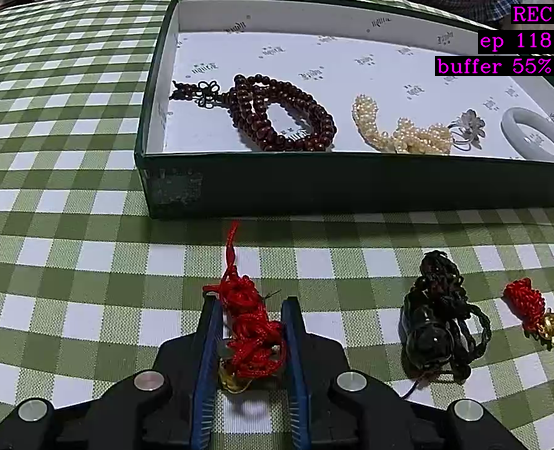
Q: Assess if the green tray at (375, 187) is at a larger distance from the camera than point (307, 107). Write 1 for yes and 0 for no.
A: 0
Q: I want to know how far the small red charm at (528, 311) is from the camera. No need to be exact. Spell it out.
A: thirteen centimetres
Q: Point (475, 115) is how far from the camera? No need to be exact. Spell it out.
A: twenty-one centimetres
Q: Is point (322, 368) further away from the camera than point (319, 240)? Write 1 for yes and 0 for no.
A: 0
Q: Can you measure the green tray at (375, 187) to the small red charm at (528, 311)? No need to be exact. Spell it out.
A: nine centimetres
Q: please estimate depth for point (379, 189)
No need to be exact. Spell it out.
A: fifteen centimetres
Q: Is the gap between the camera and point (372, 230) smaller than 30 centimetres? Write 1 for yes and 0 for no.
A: 1
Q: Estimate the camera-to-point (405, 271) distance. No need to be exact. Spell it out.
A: fifteen centimetres
